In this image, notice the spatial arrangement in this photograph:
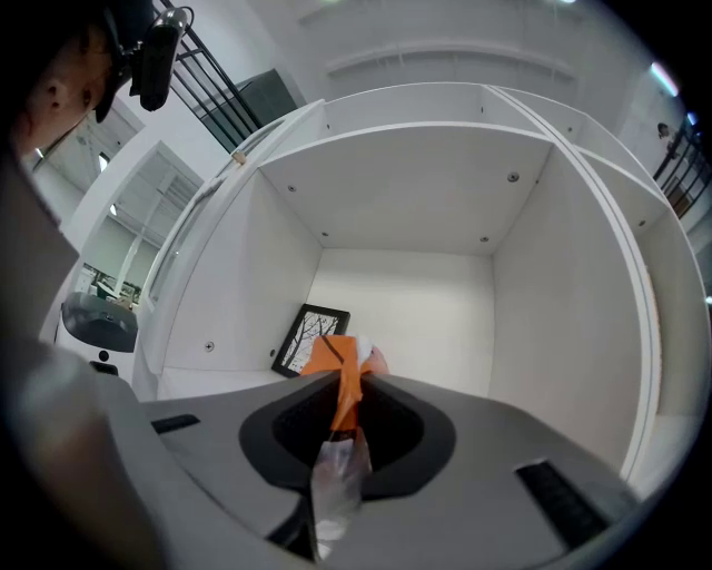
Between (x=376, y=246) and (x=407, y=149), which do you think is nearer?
(x=407, y=149)

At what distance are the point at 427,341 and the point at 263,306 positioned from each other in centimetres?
28.1

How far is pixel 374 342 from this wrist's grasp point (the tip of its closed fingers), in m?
0.192

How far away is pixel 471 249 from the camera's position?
272 millimetres

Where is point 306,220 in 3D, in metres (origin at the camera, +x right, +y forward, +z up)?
(-0.100, 0.315, 0.124)

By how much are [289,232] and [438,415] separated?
325 mm

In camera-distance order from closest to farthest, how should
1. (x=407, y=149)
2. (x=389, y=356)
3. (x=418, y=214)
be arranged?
1. (x=407, y=149)
2. (x=418, y=214)
3. (x=389, y=356)

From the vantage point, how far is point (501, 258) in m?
0.233

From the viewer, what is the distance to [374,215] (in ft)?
0.864

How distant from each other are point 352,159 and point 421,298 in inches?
9.61

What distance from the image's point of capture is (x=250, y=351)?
0.769 ft

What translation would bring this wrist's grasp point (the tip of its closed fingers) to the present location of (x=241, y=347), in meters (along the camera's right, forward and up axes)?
(-0.169, 0.113, -0.046)

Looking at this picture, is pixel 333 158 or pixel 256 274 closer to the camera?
pixel 333 158

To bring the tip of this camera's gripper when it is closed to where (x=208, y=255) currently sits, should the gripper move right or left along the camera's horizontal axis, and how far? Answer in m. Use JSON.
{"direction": "left", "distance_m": 0.177}

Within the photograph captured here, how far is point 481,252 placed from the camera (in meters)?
0.268

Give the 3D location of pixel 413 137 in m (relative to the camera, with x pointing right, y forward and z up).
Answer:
(0.059, 0.136, 0.151)

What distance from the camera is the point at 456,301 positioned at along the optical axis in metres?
0.269

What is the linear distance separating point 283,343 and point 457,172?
38.8 centimetres

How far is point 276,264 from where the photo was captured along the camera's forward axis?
27.5cm

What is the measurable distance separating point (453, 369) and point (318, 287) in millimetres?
303

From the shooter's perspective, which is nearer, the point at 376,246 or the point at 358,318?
the point at 358,318

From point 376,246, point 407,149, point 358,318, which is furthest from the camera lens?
point 376,246

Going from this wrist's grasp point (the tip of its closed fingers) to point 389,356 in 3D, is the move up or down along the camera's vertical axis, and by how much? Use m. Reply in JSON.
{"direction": "down", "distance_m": 0.072}

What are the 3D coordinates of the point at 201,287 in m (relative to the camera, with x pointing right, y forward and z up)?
(-0.189, 0.162, -0.005)

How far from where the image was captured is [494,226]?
20.8cm

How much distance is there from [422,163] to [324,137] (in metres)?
0.322

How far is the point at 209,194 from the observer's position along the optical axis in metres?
0.234
